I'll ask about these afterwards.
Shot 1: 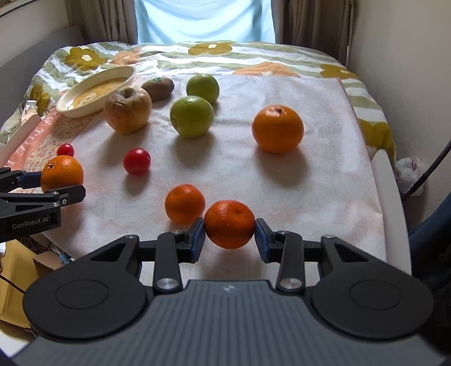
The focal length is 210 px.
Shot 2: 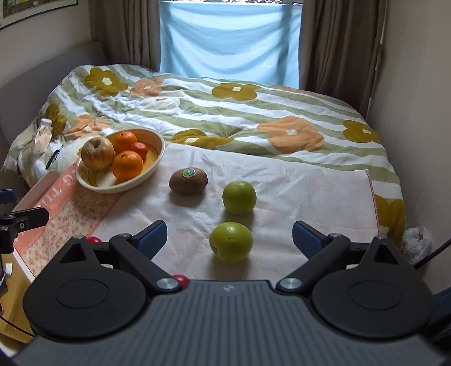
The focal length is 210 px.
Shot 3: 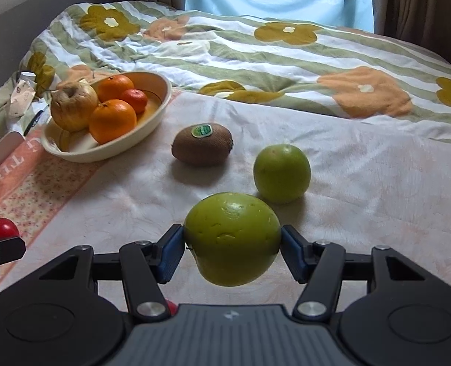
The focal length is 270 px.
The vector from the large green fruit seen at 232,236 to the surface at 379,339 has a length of 3.3 inches.
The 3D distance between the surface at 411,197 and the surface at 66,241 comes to 13.8 inches.
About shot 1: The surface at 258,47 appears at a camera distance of 40.4 inches.
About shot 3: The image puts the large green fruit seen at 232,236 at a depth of 4.8 inches.
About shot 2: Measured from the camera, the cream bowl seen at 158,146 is 16.7 inches away.
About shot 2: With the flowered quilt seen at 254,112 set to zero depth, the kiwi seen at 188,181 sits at -24.5 inches.
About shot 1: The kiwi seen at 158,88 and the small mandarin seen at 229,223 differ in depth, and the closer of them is the small mandarin.
